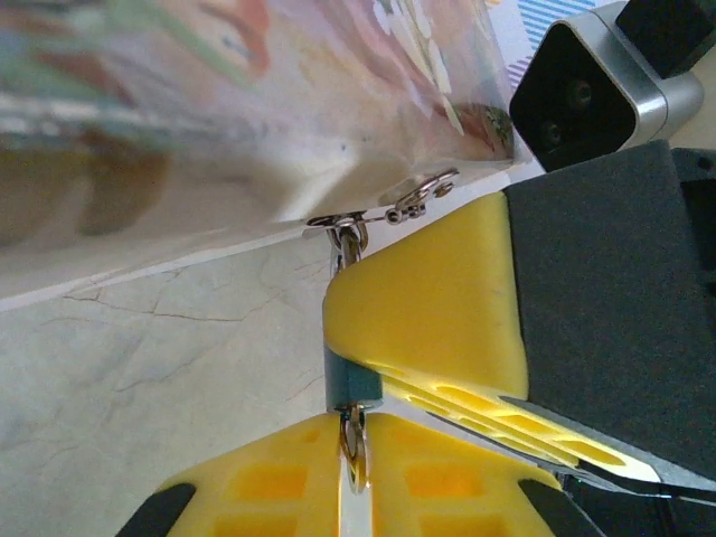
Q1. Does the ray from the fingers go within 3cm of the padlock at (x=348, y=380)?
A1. Yes

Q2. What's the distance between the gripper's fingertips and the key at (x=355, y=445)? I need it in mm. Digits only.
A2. 3

